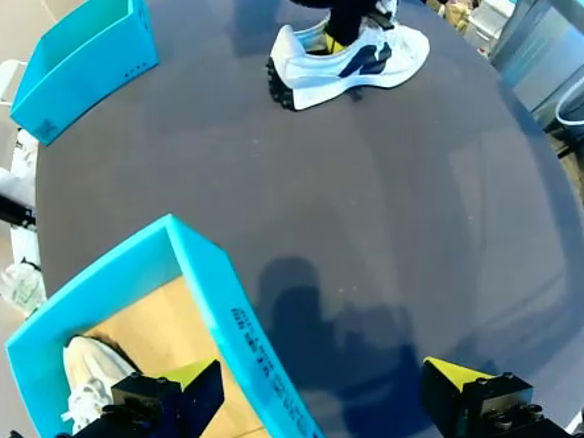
[request] What distance separates the spot at (187, 363) from the camera (cm)?
[reply] around 28.9 cm
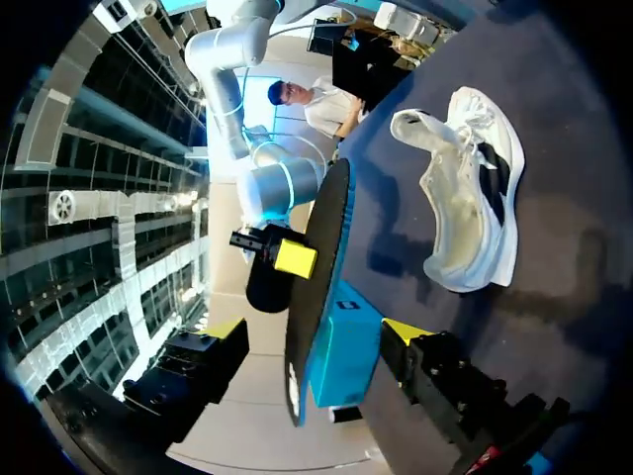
[request] What distance separates the spot at (321, 110) from the camera (cm)?
[reply] around 130.5 cm
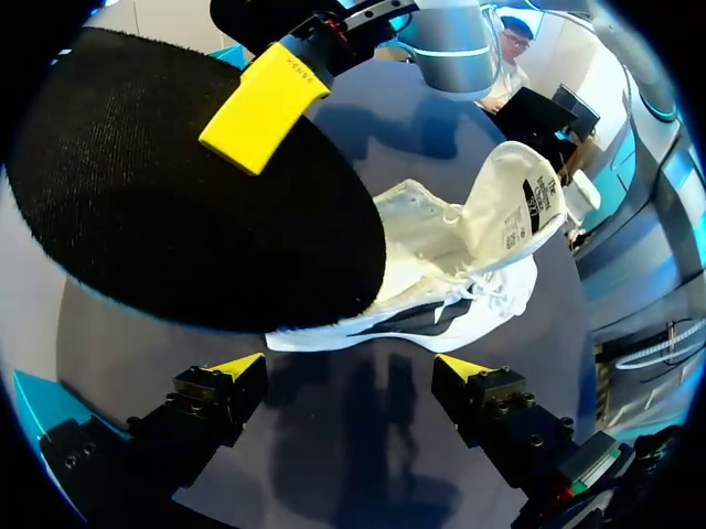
[request] What distance separates the spot at (372, 434) from the camera (cm)?
[reply] around 17.0 cm
